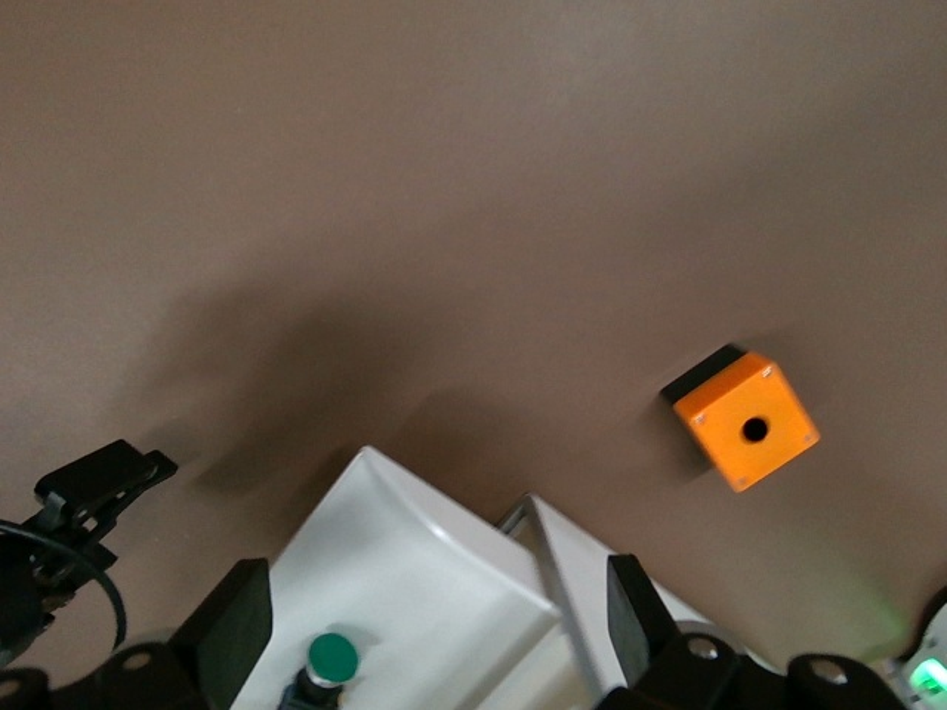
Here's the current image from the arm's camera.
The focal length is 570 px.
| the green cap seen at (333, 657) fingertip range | 304 millimeters |
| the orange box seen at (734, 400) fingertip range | 321 millimeters |
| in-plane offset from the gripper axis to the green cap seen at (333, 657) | left 90 millimeters, then down 183 millimeters |
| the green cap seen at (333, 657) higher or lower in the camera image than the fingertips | lower |
